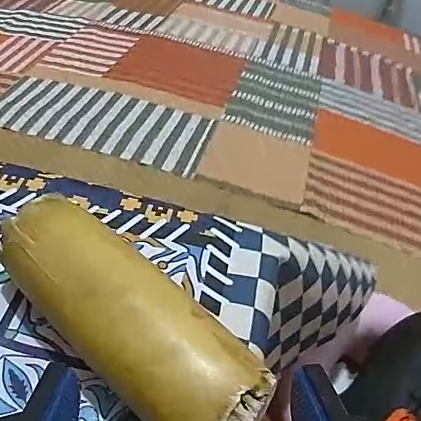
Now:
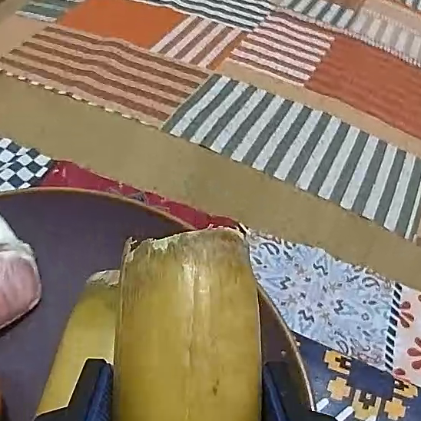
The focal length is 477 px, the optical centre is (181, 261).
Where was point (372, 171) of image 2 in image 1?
[155, 130]
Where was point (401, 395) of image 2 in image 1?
[44, 177]
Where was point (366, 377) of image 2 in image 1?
[16, 169]
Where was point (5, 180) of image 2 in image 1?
out of view
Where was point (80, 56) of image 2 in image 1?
out of view
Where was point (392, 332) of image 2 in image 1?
hidden
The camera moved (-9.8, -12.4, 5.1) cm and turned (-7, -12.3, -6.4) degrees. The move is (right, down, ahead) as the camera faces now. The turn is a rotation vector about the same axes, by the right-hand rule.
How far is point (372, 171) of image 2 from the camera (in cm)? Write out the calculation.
Match in image 1: (155, 130)
Lens distortion: too large to triangulate
Depth ≈ 47.8 cm
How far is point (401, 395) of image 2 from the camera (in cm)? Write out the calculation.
Match in image 1: (44, 177)
Lens distortion: too large to triangulate
Depth ≈ 16.8 cm
